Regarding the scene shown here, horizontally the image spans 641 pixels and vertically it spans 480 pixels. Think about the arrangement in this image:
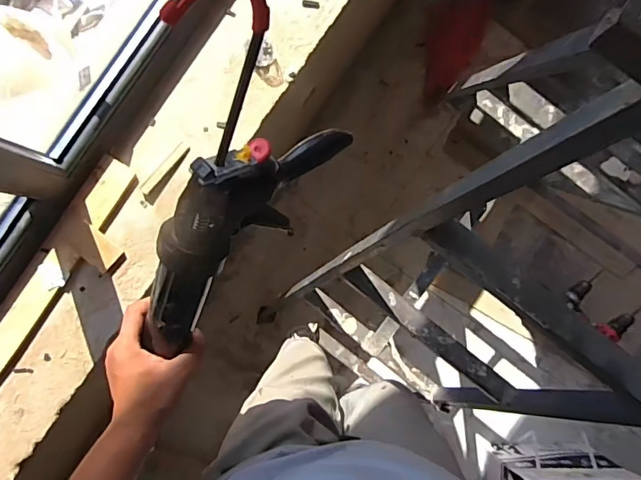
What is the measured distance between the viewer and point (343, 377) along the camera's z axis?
5.468 ft

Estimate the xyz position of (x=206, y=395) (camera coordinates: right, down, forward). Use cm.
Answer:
(-39.0, 53.2, 159.0)

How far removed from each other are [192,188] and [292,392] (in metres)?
0.43

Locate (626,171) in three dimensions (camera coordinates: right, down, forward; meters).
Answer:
(0.522, -0.118, 0.866)

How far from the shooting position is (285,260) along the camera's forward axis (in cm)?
168.6

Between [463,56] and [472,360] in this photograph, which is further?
[463,56]

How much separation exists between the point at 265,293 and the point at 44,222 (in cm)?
89.4

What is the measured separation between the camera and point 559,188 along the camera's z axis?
169.3 centimetres

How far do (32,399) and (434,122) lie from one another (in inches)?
58.30

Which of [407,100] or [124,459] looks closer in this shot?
[124,459]

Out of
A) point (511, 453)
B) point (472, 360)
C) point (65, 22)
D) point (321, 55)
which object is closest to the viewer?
point (472, 360)

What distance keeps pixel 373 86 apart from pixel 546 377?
117.1cm

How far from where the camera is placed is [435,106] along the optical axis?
1728 mm

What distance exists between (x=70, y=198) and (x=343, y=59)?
1008 millimetres

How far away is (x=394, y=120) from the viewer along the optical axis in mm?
1713

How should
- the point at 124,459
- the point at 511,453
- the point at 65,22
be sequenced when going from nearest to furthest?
the point at 124,459
the point at 65,22
the point at 511,453

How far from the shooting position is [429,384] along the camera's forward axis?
112.6cm

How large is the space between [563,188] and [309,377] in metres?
1.28

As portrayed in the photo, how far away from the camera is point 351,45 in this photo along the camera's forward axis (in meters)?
1.54

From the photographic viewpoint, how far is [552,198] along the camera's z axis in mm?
1712

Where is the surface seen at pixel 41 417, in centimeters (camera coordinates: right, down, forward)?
(-55.0, 35.0, 88.9)

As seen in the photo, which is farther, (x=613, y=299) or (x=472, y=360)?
(x=613, y=299)

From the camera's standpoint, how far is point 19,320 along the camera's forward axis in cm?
87.8
